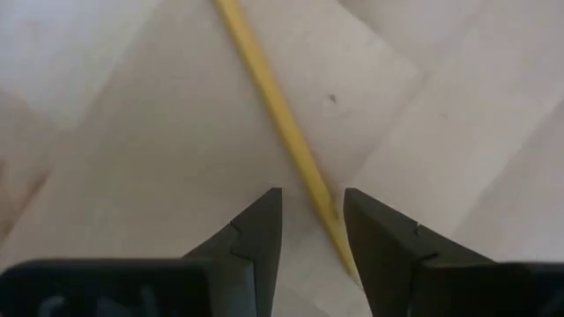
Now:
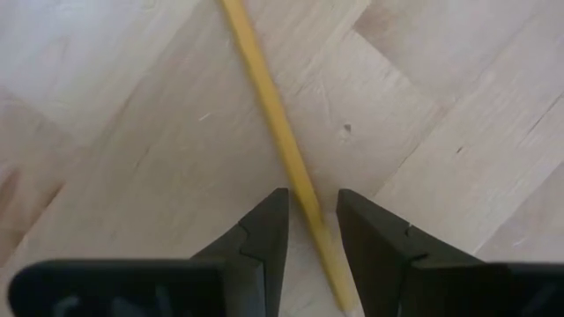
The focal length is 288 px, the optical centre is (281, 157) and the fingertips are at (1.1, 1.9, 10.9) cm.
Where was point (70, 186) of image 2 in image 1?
[55, 176]
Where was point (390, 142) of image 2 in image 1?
[374, 109]
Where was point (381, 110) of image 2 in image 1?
[366, 78]
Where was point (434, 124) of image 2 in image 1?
[417, 89]
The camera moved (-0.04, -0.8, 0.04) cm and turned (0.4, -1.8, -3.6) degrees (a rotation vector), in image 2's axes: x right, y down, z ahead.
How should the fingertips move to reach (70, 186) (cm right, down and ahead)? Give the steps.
In image 1: (55, 176)
Lens distortion: small
Without the rotation = (55, 176) rotated by (-0.4, 1.8, 3.6) degrees = (68, 164)
Shift in y = 164 - 186 = -22 px
Pixels from centre = 164 - 157 = 7 px
Depth = (focal length * move down - pixels from centre * move ahead) / shift = (288 * (-0.8) - 7 * 0.04) / (-22) = (-230.4 - 0.28) / (-22) = -230.68 / (-22) = 10.5 cm
Right of the camera = (x - centre x) * depth / focal length = (70 - 281) * 10.5 / 288 = -7.7 cm
Down from the camera = (y - centre y) * depth / focal length = (186 - 157) * 10.5 / 288 = 1.1 cm
From the fingertips = (right, down, depth) - fingertips = (-7.7, 1.1, 10.5) - (1.1, 1.9, 10.9) = (-8.8, -0.8, -0.4) cm
Between the fingers? no
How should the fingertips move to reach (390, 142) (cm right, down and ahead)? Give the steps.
In image 1: (374, 109)
Lens distortion: small
Without the rotation = (374, 109) rotated by (-0.4, 1.8, 3.6) degrees = (387, 117)
Shift in y = 117 - 142 = -25 px
Pixels from centre = 117 - 157 = -40 px
Depth = (focal length * move down - pixels from centre * move ahead) / shift = (288 * (-0.8) - (-40) * 0.04) / (-25) = (-230.4 - (-1.6)) / (-25) = -228.8 / (-25) = 9.2 cm
Right of the camera = (x - centre x) * depth / focal length = (390 - 281) * 9.2 / 288 = 3.5 cm
Down from the camera = (y - centre y) * depth / focal length = (142 - 157) * 9.2 / 288 = -0.5 cm
From the fingertips = (right, down, depth) - fingertips = (3.5, -0.5, 9.2) - (1.1, 1.9, 10.9) = (2.4, -2.4, -1.7) cm
Between the fingers? no
